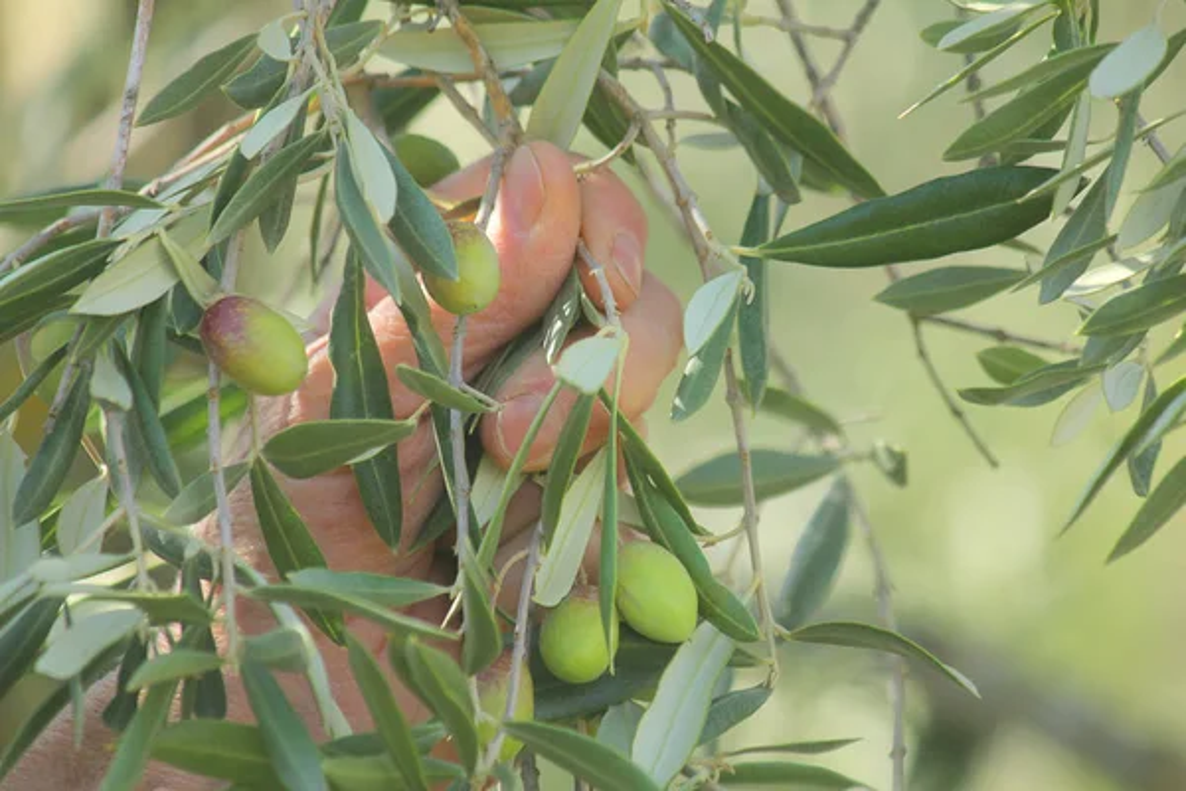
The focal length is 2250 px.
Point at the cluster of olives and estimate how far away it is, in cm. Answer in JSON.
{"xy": [637, 606], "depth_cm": 38.1}
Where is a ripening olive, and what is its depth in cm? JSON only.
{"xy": [254, 345], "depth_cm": 35.9}
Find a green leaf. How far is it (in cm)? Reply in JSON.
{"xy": [922, 222], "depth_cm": 39.4}
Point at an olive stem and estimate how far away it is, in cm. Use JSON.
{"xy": [730, 374], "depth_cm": 41.4}
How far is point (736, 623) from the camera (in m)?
0.384
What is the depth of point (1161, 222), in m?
0.386
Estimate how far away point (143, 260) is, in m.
0.368
